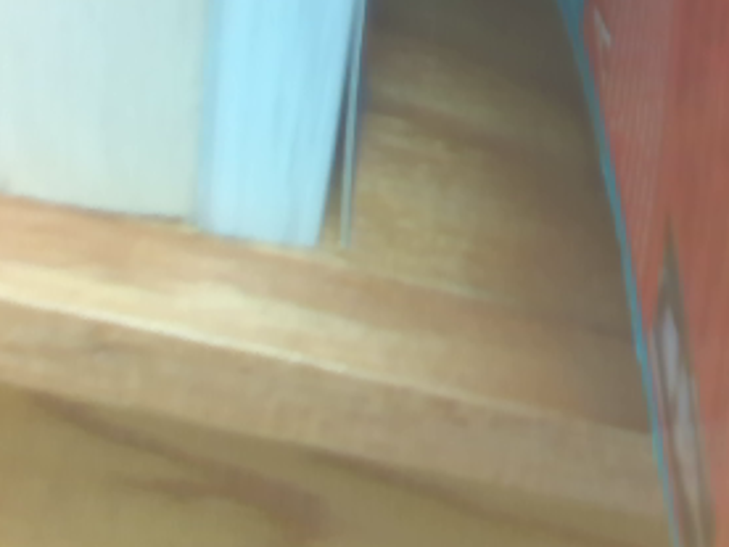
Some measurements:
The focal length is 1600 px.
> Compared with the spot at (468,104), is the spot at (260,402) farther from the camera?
No
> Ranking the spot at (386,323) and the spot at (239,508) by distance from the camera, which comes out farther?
The spot at (239,508) sits farther back.
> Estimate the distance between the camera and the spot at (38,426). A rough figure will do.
Close to 64 cm.
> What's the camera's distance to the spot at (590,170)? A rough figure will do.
Estimated at 26 cm.
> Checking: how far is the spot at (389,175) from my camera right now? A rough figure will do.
That's 25 cm.
